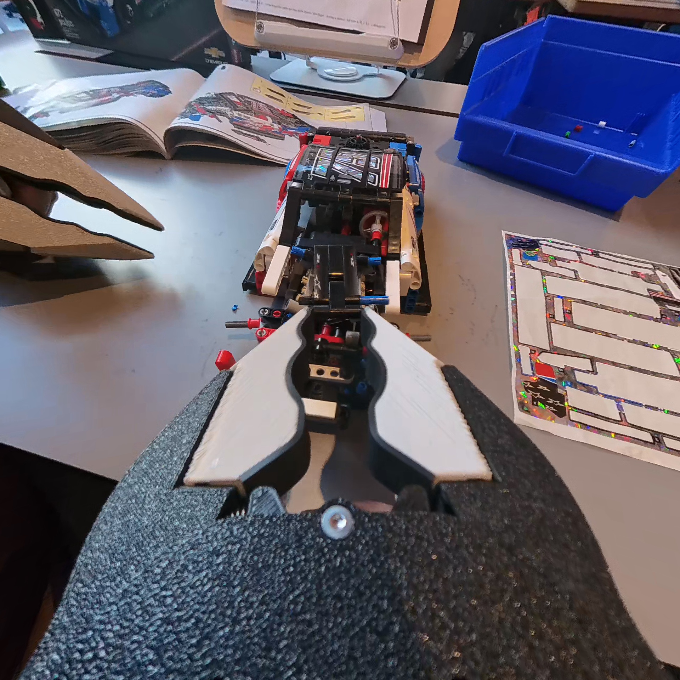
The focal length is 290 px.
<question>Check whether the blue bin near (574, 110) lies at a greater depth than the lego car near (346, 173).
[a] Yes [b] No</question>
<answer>a</answer>
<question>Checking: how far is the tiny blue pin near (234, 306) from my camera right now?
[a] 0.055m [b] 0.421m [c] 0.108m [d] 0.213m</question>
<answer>d</answer>
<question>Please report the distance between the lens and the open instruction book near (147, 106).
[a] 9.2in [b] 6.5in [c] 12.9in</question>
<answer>c</answer>
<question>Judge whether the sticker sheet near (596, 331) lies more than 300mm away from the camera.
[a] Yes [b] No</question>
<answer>b</answer>
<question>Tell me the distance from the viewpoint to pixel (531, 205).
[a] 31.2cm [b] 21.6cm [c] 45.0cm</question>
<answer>a</answer>
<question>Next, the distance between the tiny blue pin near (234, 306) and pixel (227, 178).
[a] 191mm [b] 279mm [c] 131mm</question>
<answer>a</answer>
